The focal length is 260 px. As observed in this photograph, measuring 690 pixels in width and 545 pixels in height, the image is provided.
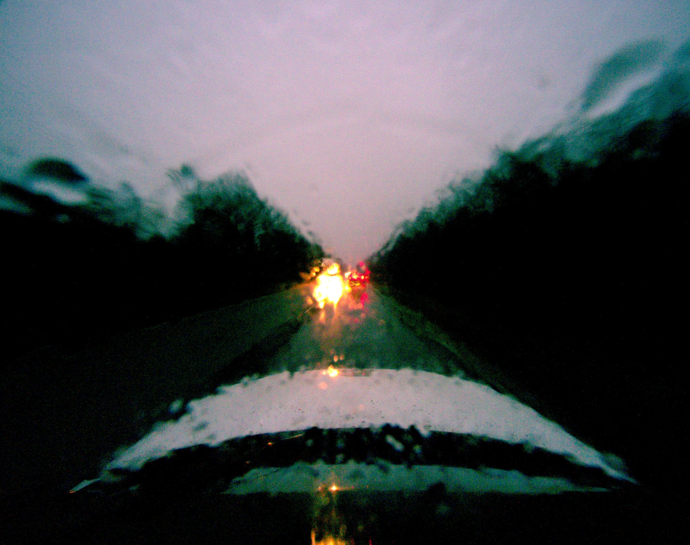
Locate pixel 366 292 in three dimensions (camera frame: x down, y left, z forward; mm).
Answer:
(1892, -1483, 23236)

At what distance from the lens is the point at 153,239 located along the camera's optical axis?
1317cm

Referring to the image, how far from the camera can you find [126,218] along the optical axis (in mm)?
11895

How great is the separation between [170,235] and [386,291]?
15.1 m

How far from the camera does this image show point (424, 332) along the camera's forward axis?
6858mm

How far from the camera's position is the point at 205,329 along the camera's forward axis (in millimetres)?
7038

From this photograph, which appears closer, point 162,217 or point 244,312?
point 244,312

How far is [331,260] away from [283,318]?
1341 inches

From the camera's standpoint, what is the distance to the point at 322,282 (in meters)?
40.9

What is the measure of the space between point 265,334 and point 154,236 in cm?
1100

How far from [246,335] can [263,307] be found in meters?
5.35

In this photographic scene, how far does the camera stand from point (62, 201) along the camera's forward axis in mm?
8886

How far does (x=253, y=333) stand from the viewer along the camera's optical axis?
21.7 feet

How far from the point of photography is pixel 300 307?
11232mm

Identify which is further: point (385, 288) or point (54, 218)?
point (385, 288)

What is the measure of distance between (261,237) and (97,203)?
18.5 m

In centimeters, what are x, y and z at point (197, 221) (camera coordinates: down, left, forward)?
(-344, 1067, 1814)

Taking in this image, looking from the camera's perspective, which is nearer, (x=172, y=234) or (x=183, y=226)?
(x=172, y=234)

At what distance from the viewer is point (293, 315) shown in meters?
9.48

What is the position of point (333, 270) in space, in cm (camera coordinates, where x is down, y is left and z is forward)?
(-10, 254, 4111)

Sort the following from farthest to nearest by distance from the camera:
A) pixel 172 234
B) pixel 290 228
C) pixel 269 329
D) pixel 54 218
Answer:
pixel 290 228 → pixel 172 234 → pixel 54 218 → pixel 269 329

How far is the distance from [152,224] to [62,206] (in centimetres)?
455

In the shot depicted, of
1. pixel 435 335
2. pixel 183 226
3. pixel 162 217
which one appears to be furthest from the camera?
pixel 183 226
